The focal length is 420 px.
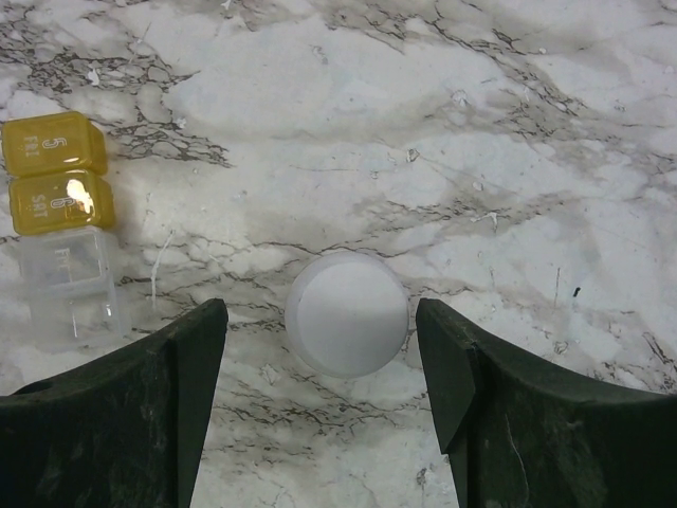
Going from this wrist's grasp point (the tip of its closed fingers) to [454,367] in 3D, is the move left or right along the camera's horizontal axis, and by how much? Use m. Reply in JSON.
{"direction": "right", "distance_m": 0.036}

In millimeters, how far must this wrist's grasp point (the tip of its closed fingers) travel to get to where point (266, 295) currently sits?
84

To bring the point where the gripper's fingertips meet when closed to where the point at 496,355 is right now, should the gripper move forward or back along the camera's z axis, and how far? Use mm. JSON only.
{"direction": "back", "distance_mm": 57}

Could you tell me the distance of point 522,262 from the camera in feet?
0.772

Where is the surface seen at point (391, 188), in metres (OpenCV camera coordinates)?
(0.029, -0.038, 0.235)

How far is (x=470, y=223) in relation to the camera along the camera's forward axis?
0.235 meters

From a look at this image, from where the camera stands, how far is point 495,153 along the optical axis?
0.240 m

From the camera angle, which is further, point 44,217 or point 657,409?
point 44,217

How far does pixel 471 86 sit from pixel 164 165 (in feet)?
0.594

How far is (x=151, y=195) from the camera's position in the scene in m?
0.227

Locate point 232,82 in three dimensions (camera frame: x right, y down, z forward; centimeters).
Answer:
(-6.1, -9.8, 23.5)

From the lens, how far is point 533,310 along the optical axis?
9.19 inches

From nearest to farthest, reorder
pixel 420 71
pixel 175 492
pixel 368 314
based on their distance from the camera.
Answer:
pixel 175 492
pixel 368 314
pixel 420 71

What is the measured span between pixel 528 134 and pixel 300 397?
197mm

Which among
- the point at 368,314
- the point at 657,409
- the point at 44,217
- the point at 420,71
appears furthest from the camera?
the point at 420,71

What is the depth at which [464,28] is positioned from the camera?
0.804 ft

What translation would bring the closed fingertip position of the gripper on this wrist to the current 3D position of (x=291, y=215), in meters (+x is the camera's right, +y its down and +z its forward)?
(-0.020, -0.041, 0.081)

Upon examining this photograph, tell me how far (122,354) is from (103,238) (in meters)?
0.131

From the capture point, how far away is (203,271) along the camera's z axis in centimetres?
22.5

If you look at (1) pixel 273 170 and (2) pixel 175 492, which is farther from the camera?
(1) pixel 273 170

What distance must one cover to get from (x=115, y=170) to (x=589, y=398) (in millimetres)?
241

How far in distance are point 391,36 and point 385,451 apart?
234 mm

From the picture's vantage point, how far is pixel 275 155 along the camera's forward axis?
233mm

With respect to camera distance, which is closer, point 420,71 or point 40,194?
point 40,194

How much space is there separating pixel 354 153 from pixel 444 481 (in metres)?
0.186

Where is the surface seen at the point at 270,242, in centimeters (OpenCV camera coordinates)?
(-3.8, -0.7, 22.9)

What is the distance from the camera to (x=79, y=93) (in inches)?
9.03
